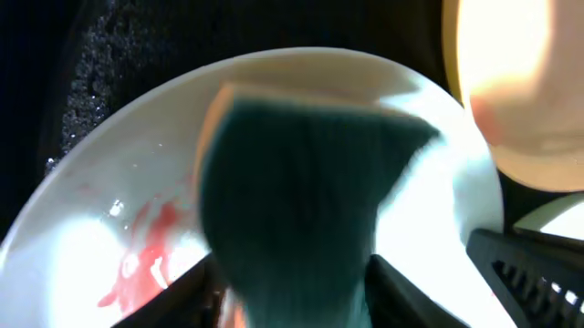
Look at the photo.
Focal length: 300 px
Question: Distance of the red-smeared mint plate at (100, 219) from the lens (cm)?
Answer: ~9.0 centimetres

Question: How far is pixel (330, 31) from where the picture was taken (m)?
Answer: ~0.104 metres

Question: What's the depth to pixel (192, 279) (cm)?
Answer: ~7.7 centimetres

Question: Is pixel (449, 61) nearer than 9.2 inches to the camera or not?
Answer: yes

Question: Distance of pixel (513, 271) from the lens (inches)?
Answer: ~4.7 inches

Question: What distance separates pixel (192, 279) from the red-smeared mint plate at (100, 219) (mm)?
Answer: ~37 millimetres

